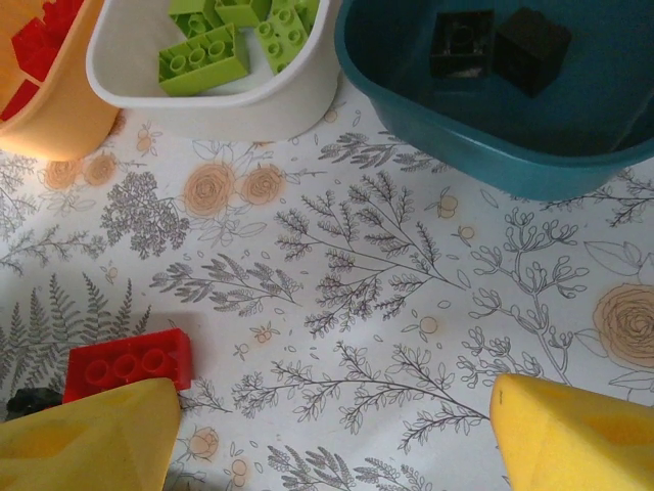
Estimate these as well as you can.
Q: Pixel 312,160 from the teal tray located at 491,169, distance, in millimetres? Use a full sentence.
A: distance from pixel 312,160 to the teal tray located at 491,169 is roughly 116 mm
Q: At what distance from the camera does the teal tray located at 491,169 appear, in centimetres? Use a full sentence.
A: The teal tray located at 491,169 has a depth from the camera of 19 cm.
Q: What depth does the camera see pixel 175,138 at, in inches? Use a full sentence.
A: From the lens, pixel 175,138 is about 12 in away.
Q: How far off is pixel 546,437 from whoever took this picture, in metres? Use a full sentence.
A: In camera coordinates, pixel 546,437 has a depth of 0.07 m.
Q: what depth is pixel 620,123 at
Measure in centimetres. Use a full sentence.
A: The estimated depth of pixel 620,123 from the camera is 21 cm.
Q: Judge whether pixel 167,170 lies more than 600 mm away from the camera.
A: no
